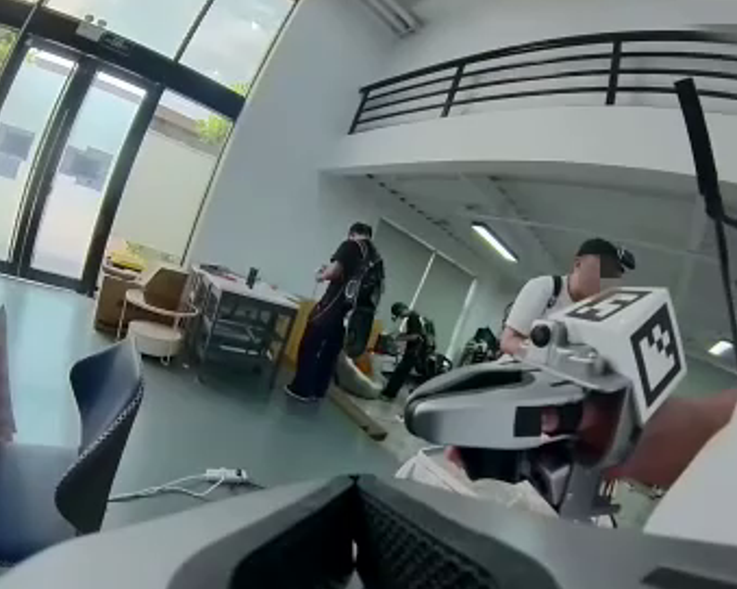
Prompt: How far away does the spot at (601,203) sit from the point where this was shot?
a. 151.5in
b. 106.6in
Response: b. 106.6in

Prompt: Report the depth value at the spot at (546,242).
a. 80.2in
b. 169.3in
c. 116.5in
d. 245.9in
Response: b. 169.3in

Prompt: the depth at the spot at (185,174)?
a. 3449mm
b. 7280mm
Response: a. 3449mm

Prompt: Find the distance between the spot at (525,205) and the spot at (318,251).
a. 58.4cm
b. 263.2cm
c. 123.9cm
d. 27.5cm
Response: b. 263.2cm

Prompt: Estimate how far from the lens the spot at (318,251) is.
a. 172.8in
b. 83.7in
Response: a. 172.8in

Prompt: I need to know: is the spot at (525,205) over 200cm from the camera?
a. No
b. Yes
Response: b. Yes

